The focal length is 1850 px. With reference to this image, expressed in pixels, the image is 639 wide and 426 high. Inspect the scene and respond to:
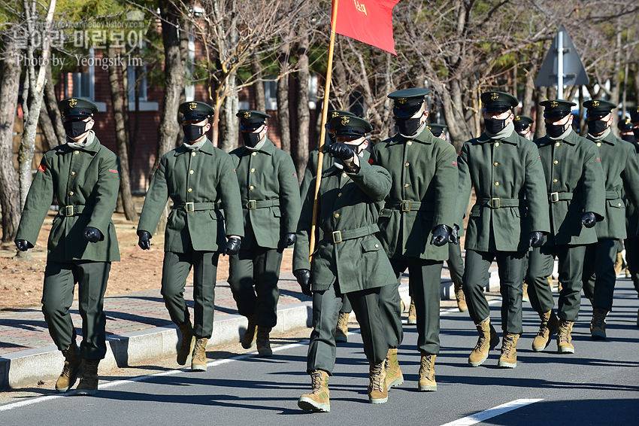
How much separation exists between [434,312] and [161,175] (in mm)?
2936

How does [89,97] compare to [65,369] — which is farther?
[89,97]

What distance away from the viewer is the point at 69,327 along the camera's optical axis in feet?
43.8

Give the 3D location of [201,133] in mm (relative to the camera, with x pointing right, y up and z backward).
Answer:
(-962, 644, -15047)

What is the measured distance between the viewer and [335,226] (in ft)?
39.4

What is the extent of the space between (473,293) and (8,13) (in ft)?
46.1

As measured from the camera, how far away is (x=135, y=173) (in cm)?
5616

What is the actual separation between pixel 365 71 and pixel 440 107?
818cm

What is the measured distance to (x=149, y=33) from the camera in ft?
136

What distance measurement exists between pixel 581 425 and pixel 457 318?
29.8 feet

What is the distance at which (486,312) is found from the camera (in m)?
15.0

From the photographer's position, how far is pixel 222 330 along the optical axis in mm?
17453

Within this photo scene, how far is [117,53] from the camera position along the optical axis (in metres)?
41.6

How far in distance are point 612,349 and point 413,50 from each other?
19295mm

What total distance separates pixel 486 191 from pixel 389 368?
2277 millimetres

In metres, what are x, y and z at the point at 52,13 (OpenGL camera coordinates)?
(-3.67, 2.73, -25.44)

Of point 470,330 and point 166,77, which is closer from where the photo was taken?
point 470,330

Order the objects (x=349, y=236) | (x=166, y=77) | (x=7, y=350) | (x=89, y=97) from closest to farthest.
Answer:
(x=349, y=236)
(x=7, y=350)
(x=166, y=77)
(x=89, y=97)

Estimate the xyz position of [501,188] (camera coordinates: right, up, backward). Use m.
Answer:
(1.47, 0.20, -14.94)

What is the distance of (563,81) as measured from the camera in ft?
86.8

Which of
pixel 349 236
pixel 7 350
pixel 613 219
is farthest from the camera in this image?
pixel 613 219

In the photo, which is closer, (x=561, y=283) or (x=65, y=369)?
(x=65, y=369)

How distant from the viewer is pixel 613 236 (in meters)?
17.5
